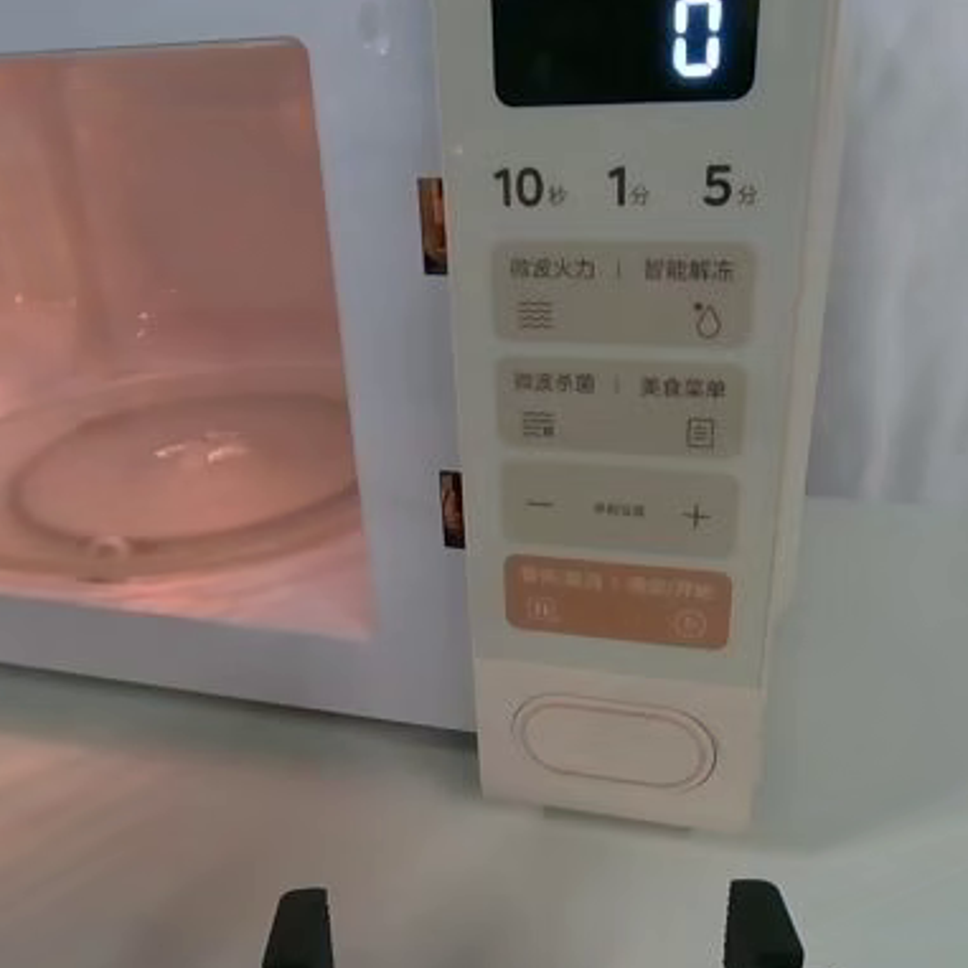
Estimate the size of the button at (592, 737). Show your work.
Actual size ≈ 5.7 cm
Opposite edges: (513, 726), (714, 756)
Size in pixels = √((714 - 513)² + (756 - 726)²) = 203 px
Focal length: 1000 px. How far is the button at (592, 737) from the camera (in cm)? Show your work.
Depth = focal length · actual size / size in pixels = 1000 · 5.7 / 203 = 28.1 cm
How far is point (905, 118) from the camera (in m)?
0.492
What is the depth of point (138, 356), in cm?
59.7
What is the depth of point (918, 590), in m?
0.422
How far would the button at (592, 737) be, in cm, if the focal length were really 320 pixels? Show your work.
Depth = focal length · actual size / size in pixels = 320 · 5.7 / 203 = 9.0 cm
